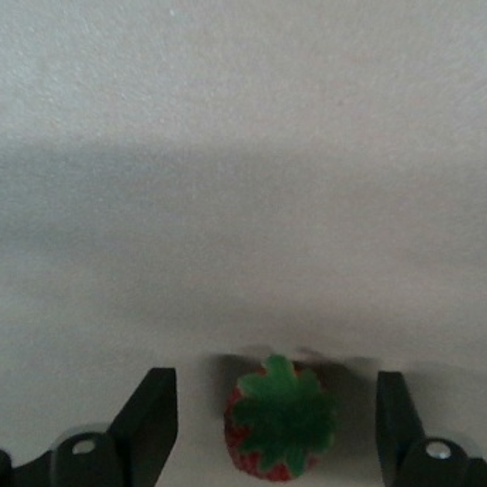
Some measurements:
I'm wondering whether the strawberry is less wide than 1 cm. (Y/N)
N
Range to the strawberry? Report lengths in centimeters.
Approx. 14.9 cm
